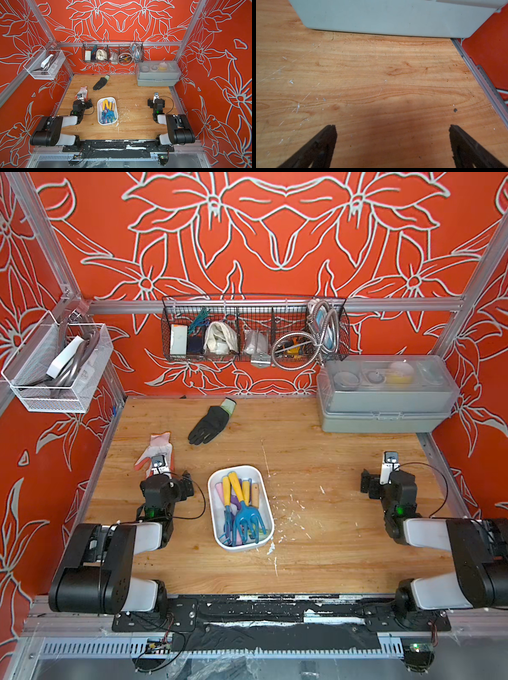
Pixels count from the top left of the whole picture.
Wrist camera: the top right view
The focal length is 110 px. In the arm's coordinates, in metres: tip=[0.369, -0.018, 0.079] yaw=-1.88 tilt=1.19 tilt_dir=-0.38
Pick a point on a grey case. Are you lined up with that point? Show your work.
Grey case: pixel (385, 11)
Going straight down, the gripper lands at: (386, 147)
Error right in the picture ≈ -0.021 m
Error up in the picture ≈ 0.191 m
Picture right, in the arm's axes = (cos(yaw), sin(yaw)) = (cos(-1.88), sin(-1.88)) = (-0.304, -0.953)
Picture up, in the arm's axes = (-sin(yaw), cos(yaw)) = (0.953, -0.304)
Move = error right × picture right + error up × picture up = -0.021 × (-0.304, -0.953) + 0.191 × (0.953, -0.304) = (0.188, -0.038) m
Target = tip + move = (0.369, -0.018) + (0.188, -0.038) = (0.557, -0.056) m
Distance to move = √(0.188² + (-0.038)²) = 0.192 m
Lined up (within 0.02 m)? 0.192 ≥ 0.02, so no
